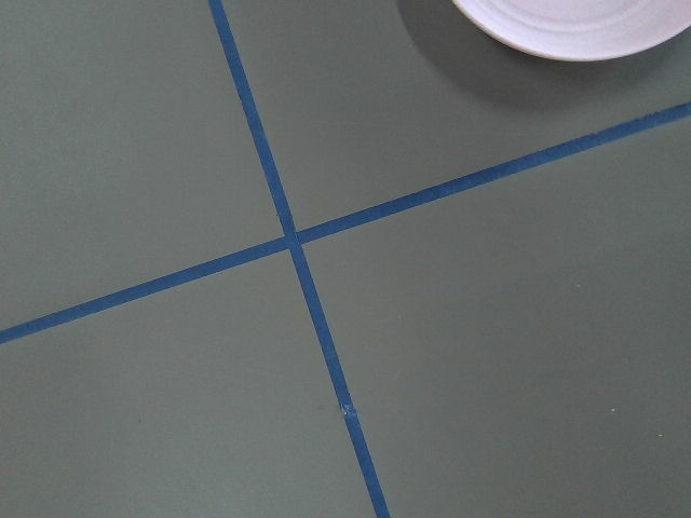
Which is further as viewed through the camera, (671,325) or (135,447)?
(135,447)

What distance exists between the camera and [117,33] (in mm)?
387

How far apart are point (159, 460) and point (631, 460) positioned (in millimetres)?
358

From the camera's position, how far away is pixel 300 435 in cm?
38.6

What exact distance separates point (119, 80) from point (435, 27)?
244 mm

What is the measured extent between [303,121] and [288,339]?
16.6 centimetres

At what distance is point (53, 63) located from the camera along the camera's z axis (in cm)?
39.1

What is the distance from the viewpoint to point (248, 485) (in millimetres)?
390

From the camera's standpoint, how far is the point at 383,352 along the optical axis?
1.246 ft

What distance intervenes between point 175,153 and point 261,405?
0.672 ft

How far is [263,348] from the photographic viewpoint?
38.6 centimetres

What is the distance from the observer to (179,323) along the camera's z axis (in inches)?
15.36

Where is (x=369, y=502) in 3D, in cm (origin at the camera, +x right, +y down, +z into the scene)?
(1.8, 18.4, 38.4)

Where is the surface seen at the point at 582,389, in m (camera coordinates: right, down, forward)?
(0.174, 0.094, 0.370)

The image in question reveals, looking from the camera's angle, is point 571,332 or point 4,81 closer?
point 571,332

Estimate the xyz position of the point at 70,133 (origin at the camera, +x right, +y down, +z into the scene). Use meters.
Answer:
(-0.215, -0.101, 0.392)

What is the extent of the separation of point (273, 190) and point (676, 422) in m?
0.344

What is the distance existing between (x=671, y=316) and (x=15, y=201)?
19.96 inches

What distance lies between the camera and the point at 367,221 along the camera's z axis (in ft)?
1.239

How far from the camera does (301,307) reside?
0.383 m
